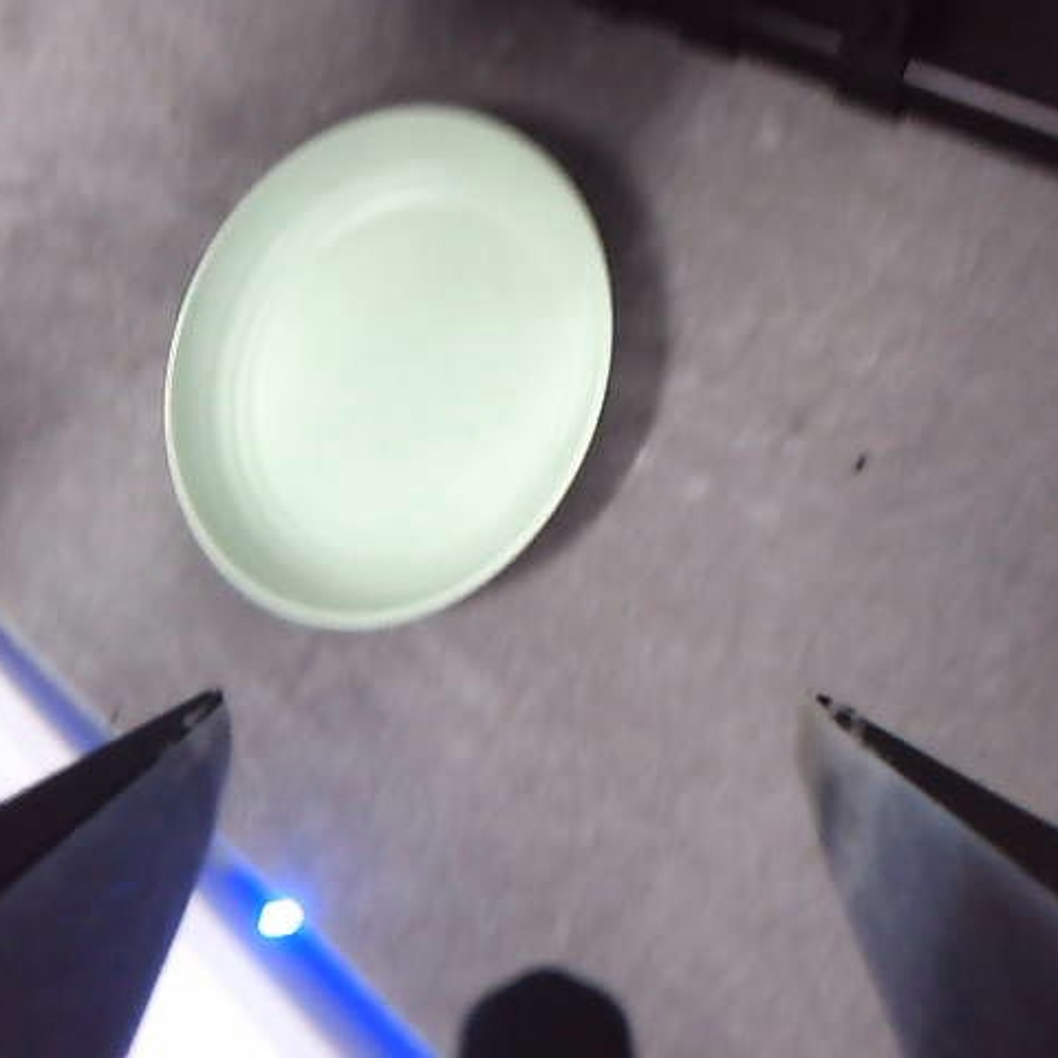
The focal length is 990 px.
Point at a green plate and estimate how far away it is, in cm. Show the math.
Location: (395, 331)
Opposite edges: (304, 620), (472, 113)
Apparent span = sqrt((472 - 304)^2 + (620 - 113)^2) = 534 px
Real span ≈ 20.4 cm
Distance = focal length * real span / apparent span = 990 * 20.4 / 534 = 37.8 cm
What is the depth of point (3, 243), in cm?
51.4
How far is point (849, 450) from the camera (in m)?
0.331
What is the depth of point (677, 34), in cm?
37.7
